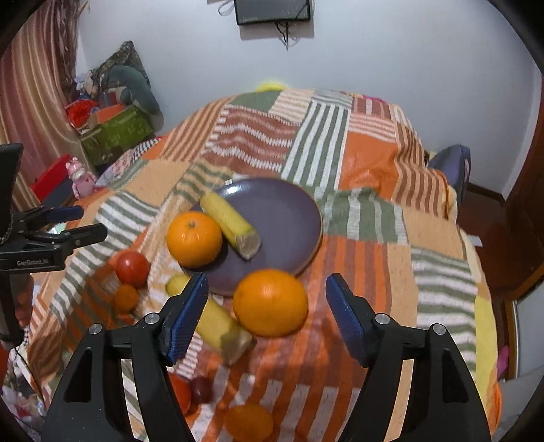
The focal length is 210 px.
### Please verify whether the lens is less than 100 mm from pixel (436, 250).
No.

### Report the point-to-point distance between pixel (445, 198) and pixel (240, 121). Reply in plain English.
They're about 474 mm apart.

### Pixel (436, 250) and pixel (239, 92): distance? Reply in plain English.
Around 1323 mm, point to point.

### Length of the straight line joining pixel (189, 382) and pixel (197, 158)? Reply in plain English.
Around 404 mm, point to point.

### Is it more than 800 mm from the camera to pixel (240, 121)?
No.

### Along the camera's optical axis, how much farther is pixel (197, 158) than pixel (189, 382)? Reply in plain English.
275 mm, approximately.

